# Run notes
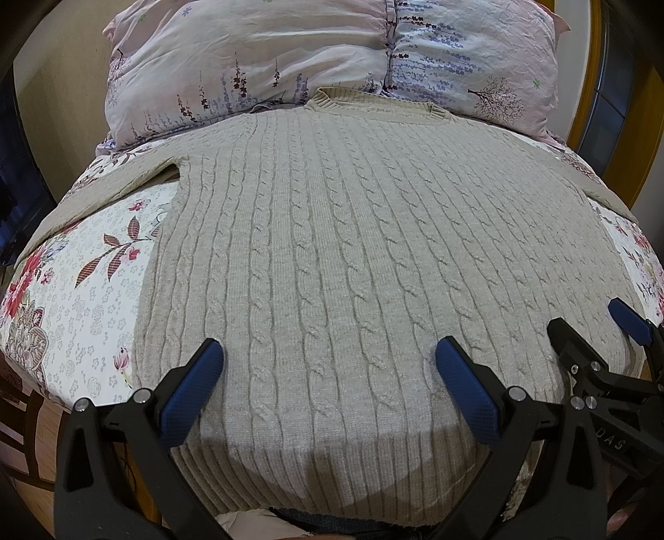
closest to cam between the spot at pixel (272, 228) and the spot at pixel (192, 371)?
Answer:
spot at pixel (192, 371)
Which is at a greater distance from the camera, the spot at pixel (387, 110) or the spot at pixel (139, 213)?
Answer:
spot at pixel (387, 110)
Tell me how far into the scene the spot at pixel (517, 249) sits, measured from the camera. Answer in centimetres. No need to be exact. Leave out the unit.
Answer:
15
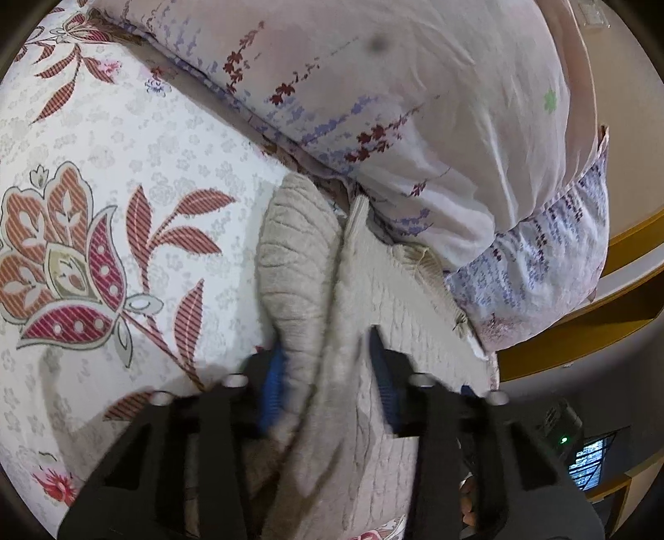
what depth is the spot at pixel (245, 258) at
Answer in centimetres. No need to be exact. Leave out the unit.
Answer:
13
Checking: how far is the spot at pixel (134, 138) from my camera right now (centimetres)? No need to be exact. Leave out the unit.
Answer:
9
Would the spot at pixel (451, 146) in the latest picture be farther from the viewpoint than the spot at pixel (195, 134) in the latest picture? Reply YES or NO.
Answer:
YES
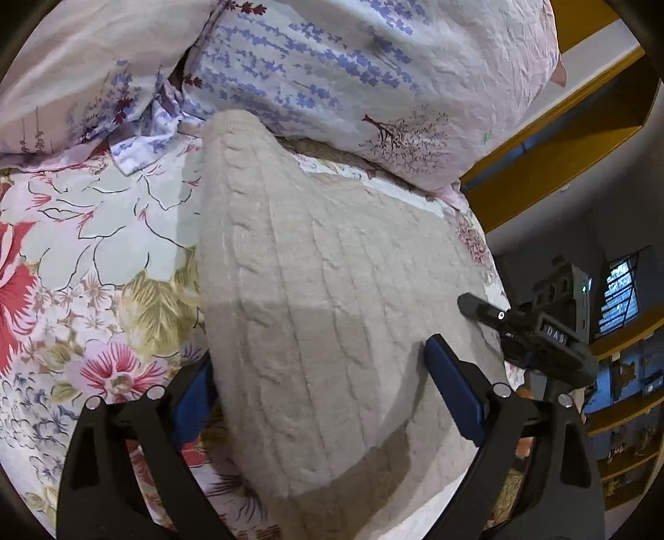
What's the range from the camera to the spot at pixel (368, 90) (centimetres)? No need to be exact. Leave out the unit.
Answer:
17
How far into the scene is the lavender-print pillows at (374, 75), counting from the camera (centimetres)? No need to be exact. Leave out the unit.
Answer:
16
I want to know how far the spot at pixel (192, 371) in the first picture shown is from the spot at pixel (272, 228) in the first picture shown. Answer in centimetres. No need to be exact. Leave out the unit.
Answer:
10
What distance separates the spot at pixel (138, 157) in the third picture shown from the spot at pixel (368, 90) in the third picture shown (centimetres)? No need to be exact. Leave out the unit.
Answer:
18
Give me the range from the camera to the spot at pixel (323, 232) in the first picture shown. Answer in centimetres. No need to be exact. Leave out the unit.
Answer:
16
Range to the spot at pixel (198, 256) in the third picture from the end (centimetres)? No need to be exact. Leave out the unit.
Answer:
14
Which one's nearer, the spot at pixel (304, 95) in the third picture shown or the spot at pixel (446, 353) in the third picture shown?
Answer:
spot at pixel (446, 353) in the third picture shown
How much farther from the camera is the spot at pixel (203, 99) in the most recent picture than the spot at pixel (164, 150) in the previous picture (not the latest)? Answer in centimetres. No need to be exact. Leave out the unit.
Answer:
3
